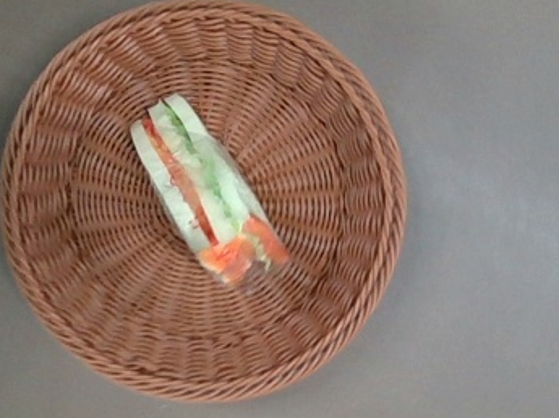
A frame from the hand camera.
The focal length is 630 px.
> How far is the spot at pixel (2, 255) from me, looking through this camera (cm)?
Estimated at 50.7 cm.
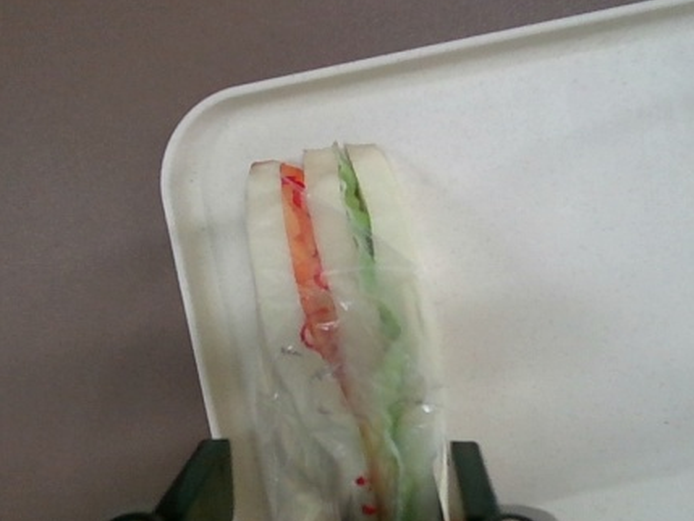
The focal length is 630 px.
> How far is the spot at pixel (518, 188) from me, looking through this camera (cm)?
Estimated at 21.8 cm.
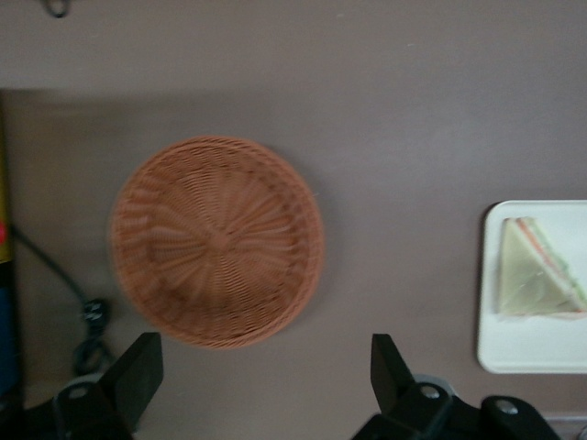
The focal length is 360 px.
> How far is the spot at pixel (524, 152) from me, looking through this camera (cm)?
Estimated at 51.4 cm.
